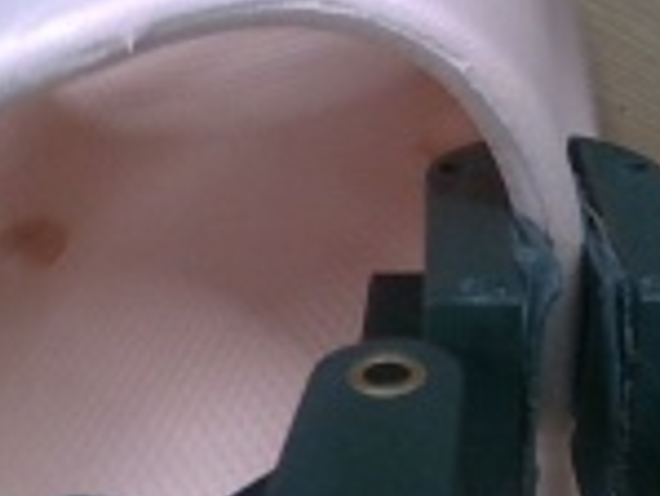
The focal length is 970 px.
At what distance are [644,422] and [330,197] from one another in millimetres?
96

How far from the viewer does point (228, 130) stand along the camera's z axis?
166 mm

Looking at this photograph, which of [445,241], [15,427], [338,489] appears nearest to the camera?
[338,489]

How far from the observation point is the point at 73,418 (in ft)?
0.47

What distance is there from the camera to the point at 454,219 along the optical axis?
8.7cm

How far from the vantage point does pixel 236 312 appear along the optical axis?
157 mm

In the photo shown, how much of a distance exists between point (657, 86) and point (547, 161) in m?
0.09

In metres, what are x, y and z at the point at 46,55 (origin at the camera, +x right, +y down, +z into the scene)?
(-0.021, -0.014, 0.073)

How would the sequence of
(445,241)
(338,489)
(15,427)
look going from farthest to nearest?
(15,427) > (445,241) > (338,489)

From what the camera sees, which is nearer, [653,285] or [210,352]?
[653,285]

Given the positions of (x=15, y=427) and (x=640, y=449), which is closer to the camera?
(x=640, y=449)

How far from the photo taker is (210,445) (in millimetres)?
142

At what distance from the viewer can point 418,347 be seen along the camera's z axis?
0.07 metres

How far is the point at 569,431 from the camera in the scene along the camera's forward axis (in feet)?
0.29

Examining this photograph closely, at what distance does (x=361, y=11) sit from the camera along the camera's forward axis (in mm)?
70

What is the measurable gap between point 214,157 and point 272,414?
4.7cm

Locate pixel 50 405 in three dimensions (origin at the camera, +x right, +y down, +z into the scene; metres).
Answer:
(-0.038, 0.021, 0.141)

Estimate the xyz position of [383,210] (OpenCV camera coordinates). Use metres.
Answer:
(0.009, -0.006, 0.163)

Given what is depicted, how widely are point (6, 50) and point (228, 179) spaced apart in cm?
9.3

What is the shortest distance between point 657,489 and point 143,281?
0.327ft

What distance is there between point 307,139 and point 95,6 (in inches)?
3.76

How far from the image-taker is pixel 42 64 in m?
0.07
